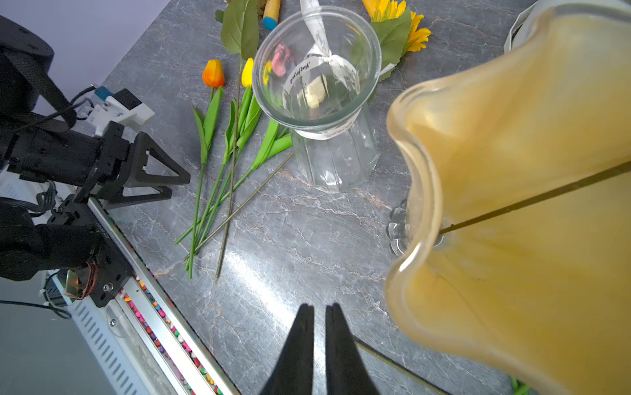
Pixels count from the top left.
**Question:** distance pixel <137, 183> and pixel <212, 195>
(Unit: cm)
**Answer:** I'd say 10.5 centimetres.

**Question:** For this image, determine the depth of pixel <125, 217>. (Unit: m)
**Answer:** That's 0.381 metres.

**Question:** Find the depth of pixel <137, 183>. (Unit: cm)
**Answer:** It's about 25.7 centimetres away.

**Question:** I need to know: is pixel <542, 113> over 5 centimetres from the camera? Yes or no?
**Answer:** yes

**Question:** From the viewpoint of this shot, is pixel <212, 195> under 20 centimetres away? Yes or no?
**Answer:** no

